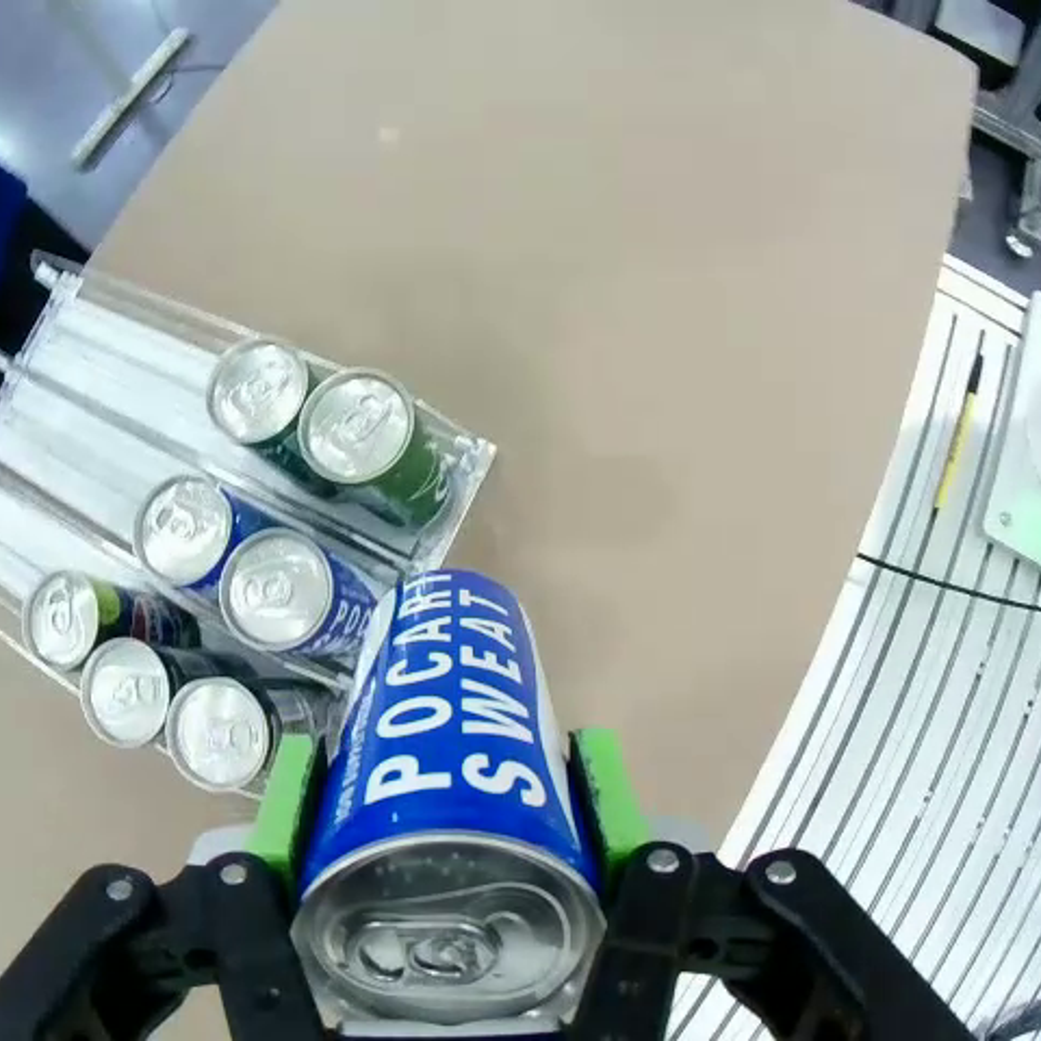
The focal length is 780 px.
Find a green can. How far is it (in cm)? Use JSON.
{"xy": [365, 439], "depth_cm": 33.4}
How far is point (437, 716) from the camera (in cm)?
14.4
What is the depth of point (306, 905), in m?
0.113
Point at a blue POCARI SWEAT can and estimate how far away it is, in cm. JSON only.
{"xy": [291, 597], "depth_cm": 32.5}
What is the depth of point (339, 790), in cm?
13.4
